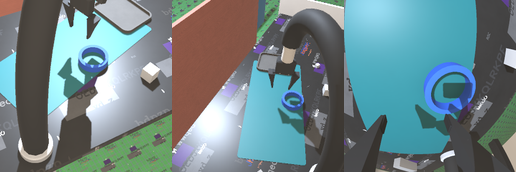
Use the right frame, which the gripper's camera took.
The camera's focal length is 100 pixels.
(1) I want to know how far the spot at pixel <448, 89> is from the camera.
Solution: 18.8 centimetres.
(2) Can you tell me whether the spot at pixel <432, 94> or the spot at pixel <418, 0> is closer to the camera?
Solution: The spot at pixel <418, 0>.
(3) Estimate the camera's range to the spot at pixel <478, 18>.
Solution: 13.6 centimetres.
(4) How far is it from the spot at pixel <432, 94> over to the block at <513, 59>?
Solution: 20.4 centimetres.
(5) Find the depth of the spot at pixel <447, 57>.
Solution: 16.0 centimetres.
